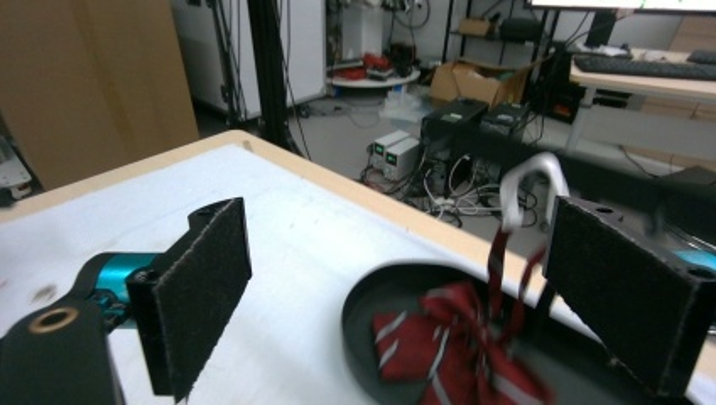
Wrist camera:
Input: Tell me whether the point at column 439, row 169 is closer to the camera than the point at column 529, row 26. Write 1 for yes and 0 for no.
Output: 1
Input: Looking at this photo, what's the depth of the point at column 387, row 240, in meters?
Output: Approximately 0.44 m.
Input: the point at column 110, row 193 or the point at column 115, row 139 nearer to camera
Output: The point at column 110, row 193.
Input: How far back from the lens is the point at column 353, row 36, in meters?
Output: Approximately 2.91 m.
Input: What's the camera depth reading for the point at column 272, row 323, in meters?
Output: Approximately 0.35 m.
